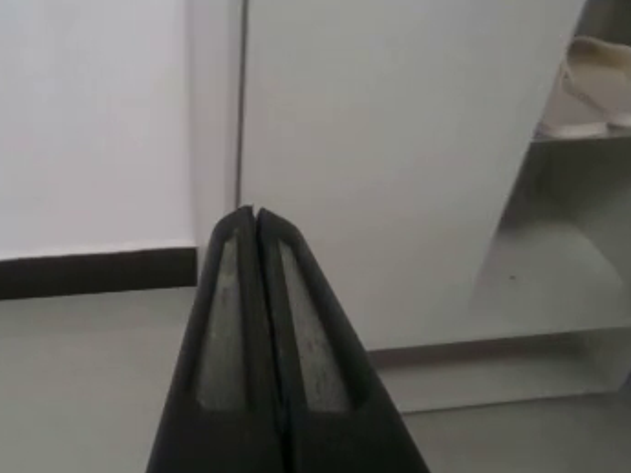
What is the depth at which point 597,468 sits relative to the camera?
844 millimetres

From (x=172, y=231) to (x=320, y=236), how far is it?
367 mm

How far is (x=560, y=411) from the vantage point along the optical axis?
901 millimetres

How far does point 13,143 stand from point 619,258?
0.83 metres

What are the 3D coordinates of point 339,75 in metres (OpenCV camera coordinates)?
(0.017, -0.129, 0.494)

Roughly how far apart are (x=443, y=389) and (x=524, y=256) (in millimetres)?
218

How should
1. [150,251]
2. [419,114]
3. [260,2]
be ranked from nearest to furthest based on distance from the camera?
1. [260,2]
2. [419,114]
3. [150,251]

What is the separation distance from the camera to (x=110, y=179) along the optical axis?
2.639 feet

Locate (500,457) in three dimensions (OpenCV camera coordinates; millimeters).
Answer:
(239, 294, 831)

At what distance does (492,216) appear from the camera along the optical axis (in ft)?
2.12

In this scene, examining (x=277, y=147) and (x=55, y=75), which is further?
(x=55, y=75)

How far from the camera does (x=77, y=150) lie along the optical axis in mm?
765

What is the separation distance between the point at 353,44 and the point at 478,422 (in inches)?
23.25

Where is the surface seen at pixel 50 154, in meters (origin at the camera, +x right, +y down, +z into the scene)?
(-0.356, -0.112, 0.756)

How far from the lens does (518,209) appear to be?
959mm

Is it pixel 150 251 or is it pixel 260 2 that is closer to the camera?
pixel 260 2

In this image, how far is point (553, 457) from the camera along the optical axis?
84.6cm

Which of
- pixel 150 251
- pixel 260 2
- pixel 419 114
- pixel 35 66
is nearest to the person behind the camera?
pixel 260 2

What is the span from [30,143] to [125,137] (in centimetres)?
12.6

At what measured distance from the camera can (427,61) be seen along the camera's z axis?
0.51 m

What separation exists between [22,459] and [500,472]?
2.021ft

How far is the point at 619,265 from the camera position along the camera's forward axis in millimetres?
885
